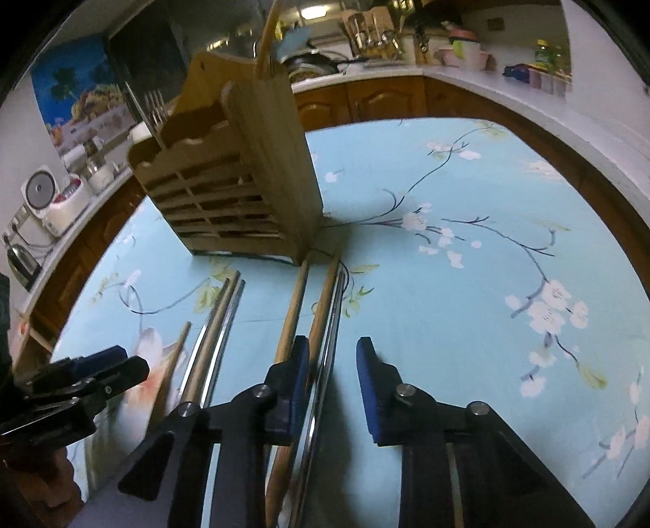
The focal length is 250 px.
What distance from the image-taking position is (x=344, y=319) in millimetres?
152

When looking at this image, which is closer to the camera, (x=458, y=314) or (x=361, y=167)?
(x=458, y=314)

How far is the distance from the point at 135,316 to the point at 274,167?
21.3 centimetres

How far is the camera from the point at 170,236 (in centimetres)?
29.0

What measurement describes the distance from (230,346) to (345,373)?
81mm

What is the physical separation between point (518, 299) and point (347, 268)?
12.1cm

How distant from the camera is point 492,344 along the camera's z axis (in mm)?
115

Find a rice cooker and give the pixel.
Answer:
(53, 199)

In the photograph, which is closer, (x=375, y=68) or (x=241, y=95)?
(x=241, y=95)

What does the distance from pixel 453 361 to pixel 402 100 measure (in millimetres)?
1166

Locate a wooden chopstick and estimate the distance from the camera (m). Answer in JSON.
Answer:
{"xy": [319, 325], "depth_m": 0.151}

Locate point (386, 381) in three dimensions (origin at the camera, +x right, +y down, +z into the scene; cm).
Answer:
(2.1, 3.9, 8.7)

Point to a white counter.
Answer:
(487, 77)

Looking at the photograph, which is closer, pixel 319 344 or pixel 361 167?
pixel 319 344

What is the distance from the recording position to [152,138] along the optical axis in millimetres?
162

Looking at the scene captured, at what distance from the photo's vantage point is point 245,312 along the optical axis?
0.17 metres

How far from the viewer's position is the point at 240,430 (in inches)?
2.39

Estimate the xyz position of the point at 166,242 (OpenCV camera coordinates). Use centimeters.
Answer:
(-21.9, -4.8, 28.2)

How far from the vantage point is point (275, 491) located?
0.09 metres

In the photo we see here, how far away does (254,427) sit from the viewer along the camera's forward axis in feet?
0.21
